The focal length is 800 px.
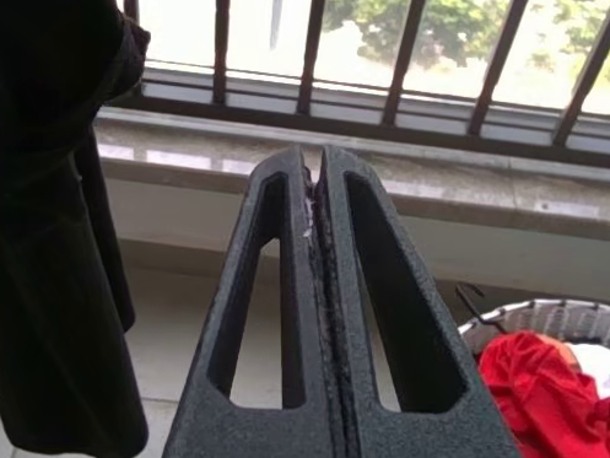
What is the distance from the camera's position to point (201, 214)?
127.9cm

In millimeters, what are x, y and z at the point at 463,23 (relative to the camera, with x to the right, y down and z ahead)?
(212, -285, 1116)

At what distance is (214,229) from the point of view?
51.38 inches

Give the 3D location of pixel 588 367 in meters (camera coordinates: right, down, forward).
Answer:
(0.325, 0.161, 0.967)

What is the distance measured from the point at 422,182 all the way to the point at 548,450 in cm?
48.3

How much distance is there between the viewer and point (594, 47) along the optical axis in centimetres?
110.8

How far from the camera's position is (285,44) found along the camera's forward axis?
3.831 feet

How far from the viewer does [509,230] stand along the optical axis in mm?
1255

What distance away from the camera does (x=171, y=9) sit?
1.13 m

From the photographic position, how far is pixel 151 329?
1.33 metres

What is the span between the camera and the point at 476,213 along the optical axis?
1.23 meters

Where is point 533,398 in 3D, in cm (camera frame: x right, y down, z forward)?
(24.1, 18.2, 88.9)

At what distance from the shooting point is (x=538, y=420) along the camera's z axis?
0.87 m
